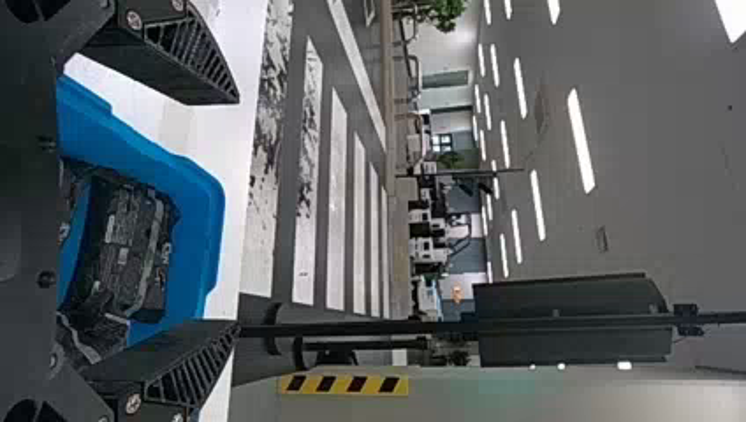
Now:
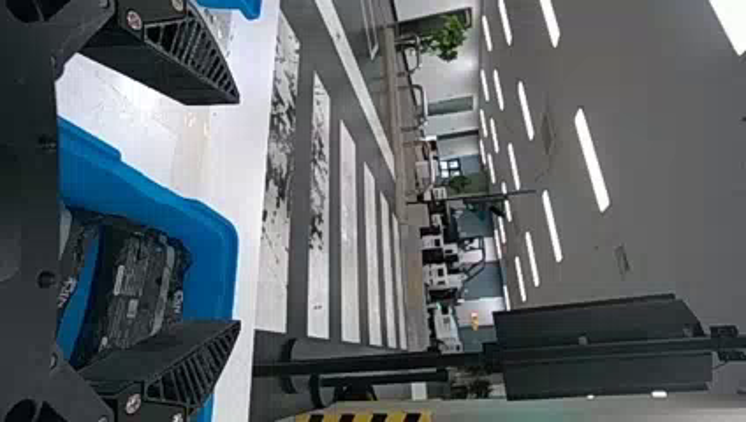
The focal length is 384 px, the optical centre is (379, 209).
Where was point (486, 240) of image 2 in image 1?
[473, 216]
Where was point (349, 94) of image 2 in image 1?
[342, 59]
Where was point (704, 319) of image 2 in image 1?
[675, 298]
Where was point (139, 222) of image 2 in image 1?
[129, 175]
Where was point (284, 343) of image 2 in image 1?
[269, 307]
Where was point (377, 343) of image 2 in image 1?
[361, 311]
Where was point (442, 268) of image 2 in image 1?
[428, 241]
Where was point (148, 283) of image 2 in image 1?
[138, 234]
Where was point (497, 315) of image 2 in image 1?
[476, 287]
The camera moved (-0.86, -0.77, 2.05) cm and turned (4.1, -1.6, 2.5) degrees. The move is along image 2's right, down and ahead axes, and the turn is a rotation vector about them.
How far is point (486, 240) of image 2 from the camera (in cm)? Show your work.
Match in image 1: (473, 216)
Lens distortion: small
Without the rotation = (473, 216) rotated by (-4.1, 1.6, -2.5) degrees = (486, 239)
Shift in y = 239 - 240 = -1 px, too small to triangulate
Depth by eye ≈ 1076.8 cm
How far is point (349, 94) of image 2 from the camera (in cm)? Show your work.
Match in image 1: (342, 59)
Lens distortion: small
Without the rotation = (342, 59) rotated by (-4.1, 1.6, -2.5) degrees = (348, 92)
Shift in y = 92 - 94 = -2 px, too small to triangulate
Depth by eye ≈ 459.1 cm
